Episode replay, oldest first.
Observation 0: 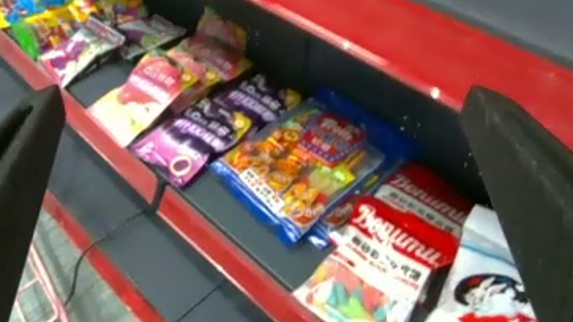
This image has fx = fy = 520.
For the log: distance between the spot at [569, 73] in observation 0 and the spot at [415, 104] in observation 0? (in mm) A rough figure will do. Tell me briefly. Just about 482 millimeters.
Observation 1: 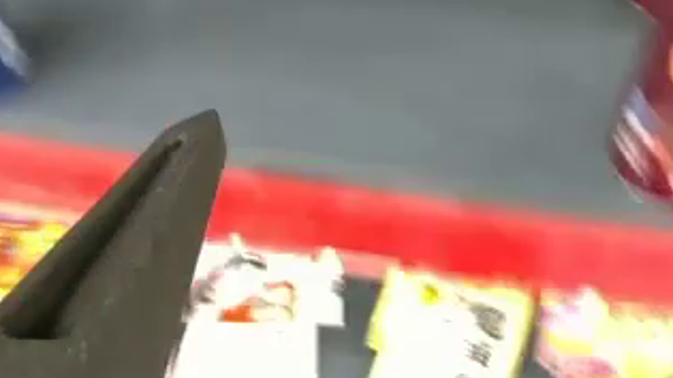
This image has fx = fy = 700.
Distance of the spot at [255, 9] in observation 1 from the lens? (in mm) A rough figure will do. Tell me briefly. That's 417 millimeters.
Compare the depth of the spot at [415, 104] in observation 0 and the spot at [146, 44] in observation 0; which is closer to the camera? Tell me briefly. The spot at [415, 104] in observation 0.
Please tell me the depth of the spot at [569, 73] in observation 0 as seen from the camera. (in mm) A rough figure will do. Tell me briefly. 256 millimeters or so.
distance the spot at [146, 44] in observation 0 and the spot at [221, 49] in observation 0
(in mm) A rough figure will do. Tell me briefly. roughly 144 millimeters
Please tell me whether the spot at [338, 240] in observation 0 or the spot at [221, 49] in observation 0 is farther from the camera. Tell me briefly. My answer is the spot at [221, 49] in observation 0.
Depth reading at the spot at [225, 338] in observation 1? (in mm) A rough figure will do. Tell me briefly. 720 millimeters, roughly.
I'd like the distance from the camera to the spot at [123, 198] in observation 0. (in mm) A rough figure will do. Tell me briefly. Close to 1171 millimeters.
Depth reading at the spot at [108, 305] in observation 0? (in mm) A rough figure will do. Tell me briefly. Estimated at 1129 millimeters.
